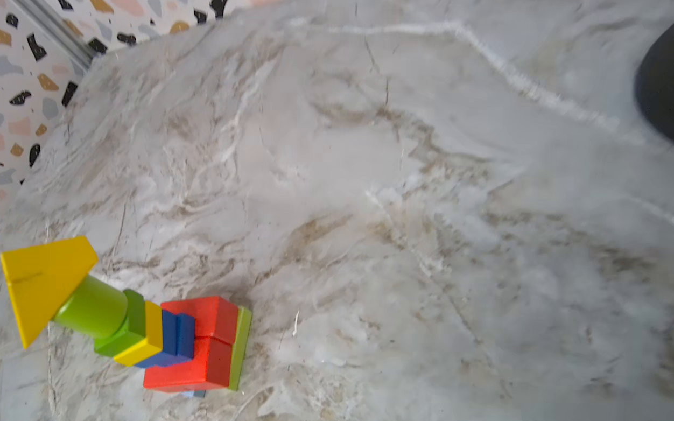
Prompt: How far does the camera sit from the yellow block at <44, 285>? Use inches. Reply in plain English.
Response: 6.1in or so.

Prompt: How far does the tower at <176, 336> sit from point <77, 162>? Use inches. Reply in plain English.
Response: My estimate is 17.9in.

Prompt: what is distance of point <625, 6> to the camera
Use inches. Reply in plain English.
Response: Roughly 12.6in.

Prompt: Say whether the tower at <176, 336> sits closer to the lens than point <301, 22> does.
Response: yes

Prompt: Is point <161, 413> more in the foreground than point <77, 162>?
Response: yes

